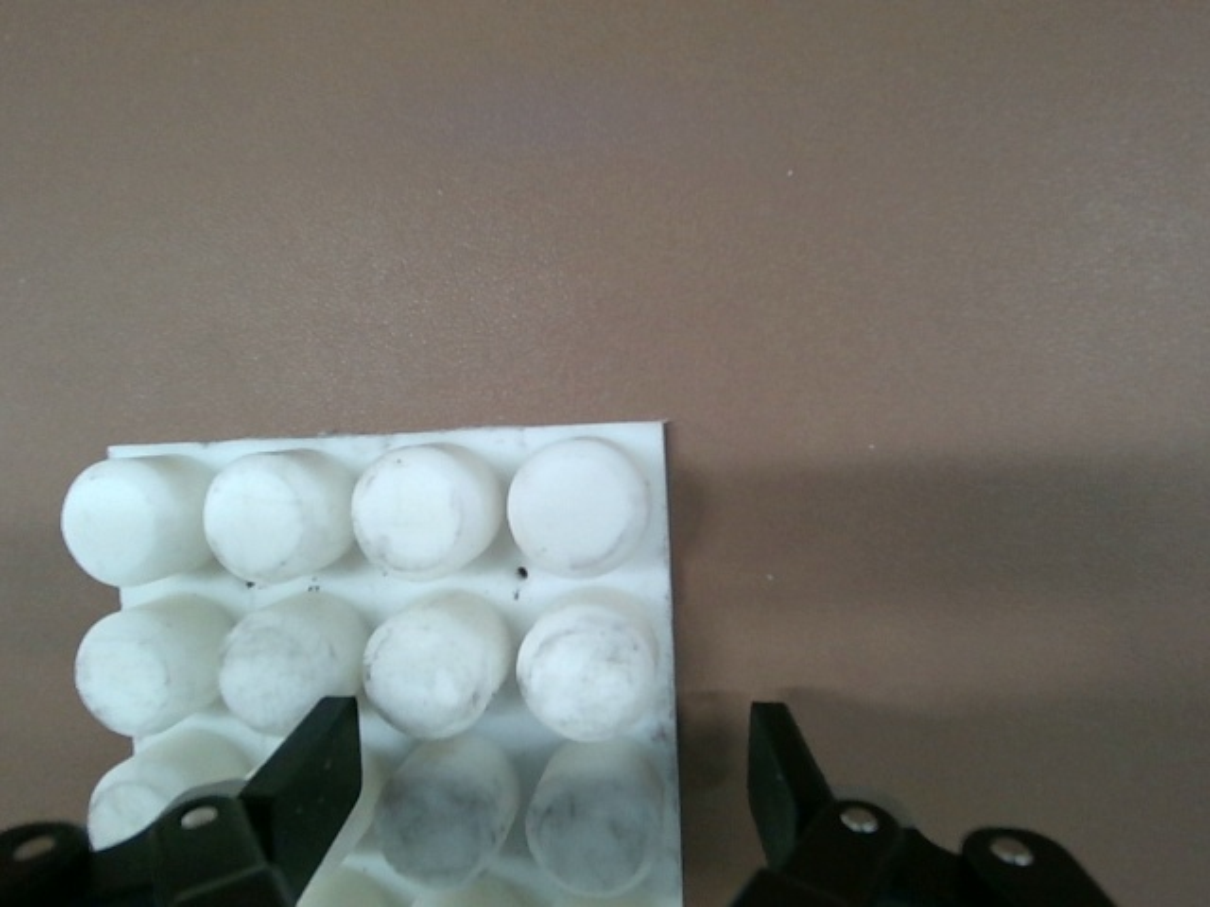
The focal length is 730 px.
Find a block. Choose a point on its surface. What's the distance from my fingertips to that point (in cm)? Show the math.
Where the fingertips would meet: pixel (561, 722), depth ≈ 16.4 cm
Block: pixel (467, 577), depth ≈ 16.2 cm
Ahead = object depth − fingertip depth = 16.2 − 16.4 = -0.2 cm
Right of the fingertips ≈ -2.1 cm
Down from the fingertips ≈ -3.3 cm
Straight-line distance = √(ahead² + right² + down²) = √((-0.2)² + (-2.1)² + (-3.3)²) = 3.9 cm
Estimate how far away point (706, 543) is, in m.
0.159
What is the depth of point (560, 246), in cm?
15.8
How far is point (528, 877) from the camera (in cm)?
16.6
